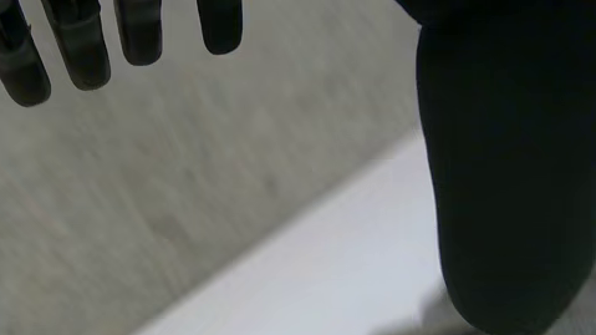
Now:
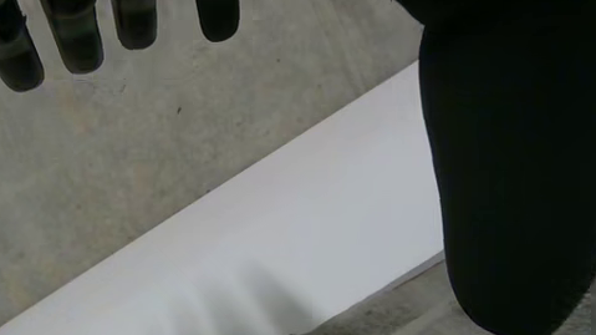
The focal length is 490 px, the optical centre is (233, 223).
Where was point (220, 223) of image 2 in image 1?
out of view
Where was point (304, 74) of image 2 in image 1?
[128, 289]
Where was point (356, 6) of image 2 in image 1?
[172, 231]
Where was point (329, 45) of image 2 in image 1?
[149, 263]
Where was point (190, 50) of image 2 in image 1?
[21, 278]
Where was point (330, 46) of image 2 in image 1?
[151, 264]
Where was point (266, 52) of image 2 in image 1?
[93, 274]
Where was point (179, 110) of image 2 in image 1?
[10, 331]
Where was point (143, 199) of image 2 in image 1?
out of view
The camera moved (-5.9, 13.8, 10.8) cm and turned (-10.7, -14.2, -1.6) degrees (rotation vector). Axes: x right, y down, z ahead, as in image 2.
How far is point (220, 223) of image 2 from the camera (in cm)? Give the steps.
Match in image 1: out of view, so can't triangulate
Depth by eye ≈ 48.2 cm
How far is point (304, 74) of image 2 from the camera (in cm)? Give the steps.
Match in image 1: (128, 289)
Lens distortion: small
Without the rotation = (128, 289) rotated by (10.7, 14.2, 1.6) degrees = (251, 195)
Parallax in y = 195 - 74 = 121 px
Pixels from centre = 195 - 223 = -28 px
Depth = (focal length · move down - pixels from centre · move ahead) / parallax = (490 · 13.8 - (-28) · 10.8) / 121 = (6762 - (-302.4)) / 121 = 7064.4 / 121 = 58.4 cm
